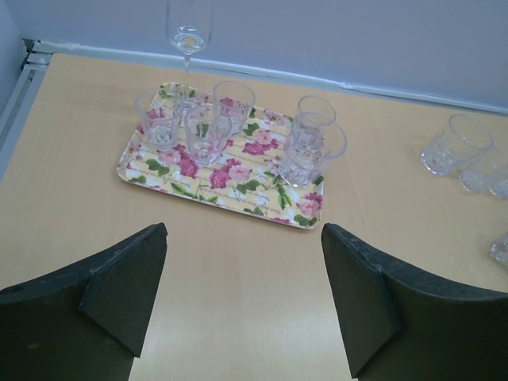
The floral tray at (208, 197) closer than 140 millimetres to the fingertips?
no
